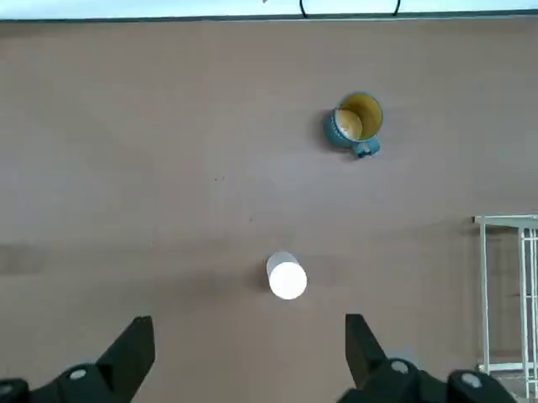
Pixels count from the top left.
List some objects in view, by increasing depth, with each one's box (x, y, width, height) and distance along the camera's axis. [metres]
white cylinder: [266, 251, 42, 49]; 0.491 m
blue mug: [324, 92, 58, 66]; 0.611 m

